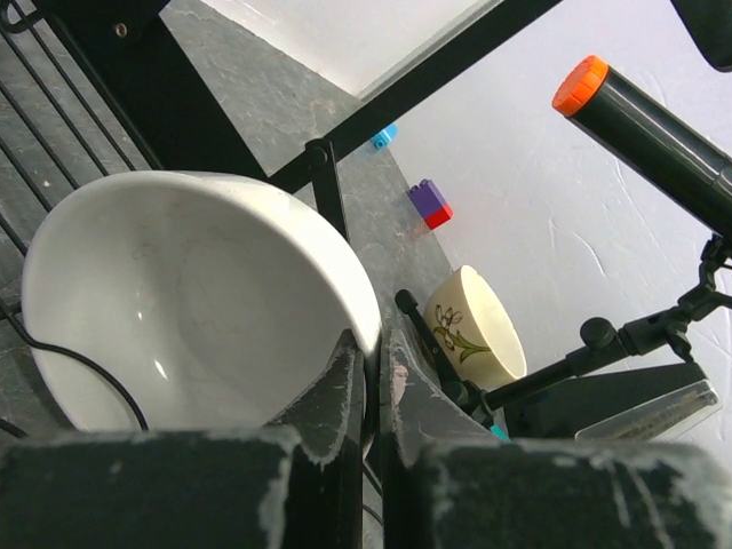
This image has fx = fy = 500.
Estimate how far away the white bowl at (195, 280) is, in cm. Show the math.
True size ≈ 10.5 cm
Edges: (22, 300), (375, 300)
Apparent size = 375 − 22 = 353 px
Distance from the camera = focal length × true size / apparent size = 500 × 10.5 / 353 = 14.9 cm
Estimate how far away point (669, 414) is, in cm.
47.5
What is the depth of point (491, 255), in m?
0.68
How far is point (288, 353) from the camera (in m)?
0.16
